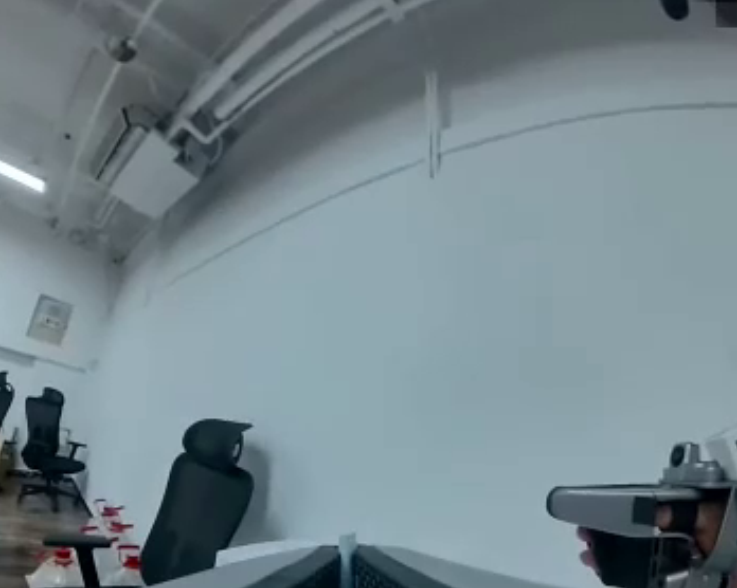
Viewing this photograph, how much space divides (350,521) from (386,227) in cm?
96.3

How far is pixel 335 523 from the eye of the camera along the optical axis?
28.87 inches

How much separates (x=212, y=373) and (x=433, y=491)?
3.921 feet

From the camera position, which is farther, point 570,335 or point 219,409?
point 219,409

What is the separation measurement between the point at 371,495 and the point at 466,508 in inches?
10.24

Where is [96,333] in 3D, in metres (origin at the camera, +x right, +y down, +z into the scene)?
(-3.539, 0.305, 3.421)

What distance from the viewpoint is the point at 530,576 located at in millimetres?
454

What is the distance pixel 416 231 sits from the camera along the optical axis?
3.543 ft

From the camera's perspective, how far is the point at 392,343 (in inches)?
36.46

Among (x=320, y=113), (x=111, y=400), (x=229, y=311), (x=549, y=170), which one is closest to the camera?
(x=549, y=170)

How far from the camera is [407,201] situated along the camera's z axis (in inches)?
46.10

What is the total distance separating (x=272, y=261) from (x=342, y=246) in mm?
434

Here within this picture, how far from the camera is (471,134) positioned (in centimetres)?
115.4

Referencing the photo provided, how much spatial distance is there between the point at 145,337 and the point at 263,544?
226.1 centimetres

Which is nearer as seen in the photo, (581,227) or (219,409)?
(581,227)

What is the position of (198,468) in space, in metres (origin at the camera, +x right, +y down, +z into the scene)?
(-0.607, 0.588, 0.923)

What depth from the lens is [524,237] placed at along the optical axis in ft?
2.812

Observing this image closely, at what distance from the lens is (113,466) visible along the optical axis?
71.27 inches

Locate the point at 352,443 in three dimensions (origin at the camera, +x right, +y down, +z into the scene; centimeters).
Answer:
(-4.2, 41.7, 83.6)

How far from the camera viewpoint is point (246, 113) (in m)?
2.523

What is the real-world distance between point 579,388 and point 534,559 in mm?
376

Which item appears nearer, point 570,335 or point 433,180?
point 570,335

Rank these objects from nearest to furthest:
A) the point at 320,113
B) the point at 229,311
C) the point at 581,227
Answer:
the point at 581,227
the point at 229,311
the point at 320,113
